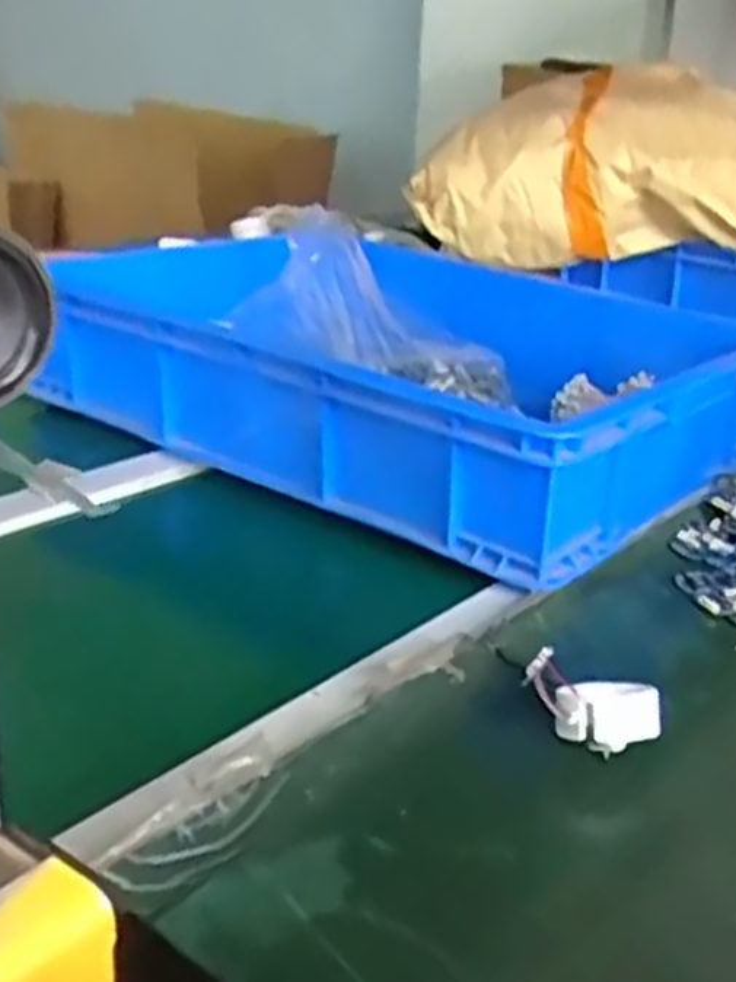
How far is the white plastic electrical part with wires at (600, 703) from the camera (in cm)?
59.5
